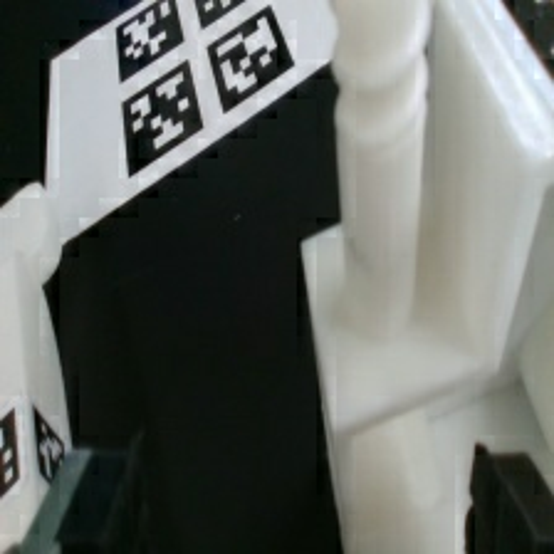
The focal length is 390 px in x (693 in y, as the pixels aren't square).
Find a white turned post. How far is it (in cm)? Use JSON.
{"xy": [379, 65], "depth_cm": 5.8}
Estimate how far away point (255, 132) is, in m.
0.229
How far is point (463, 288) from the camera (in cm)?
8.1
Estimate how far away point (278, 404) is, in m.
0.162
